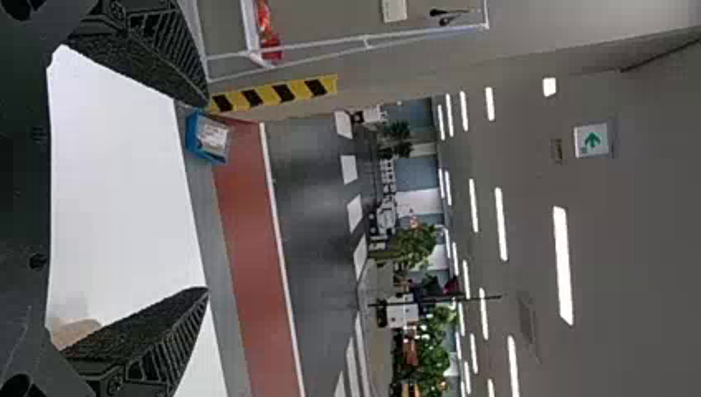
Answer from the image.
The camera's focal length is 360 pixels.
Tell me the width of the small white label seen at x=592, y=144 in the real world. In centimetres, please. Looks like 22.1 cm.
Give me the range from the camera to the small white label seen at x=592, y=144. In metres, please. About 2.665 m.
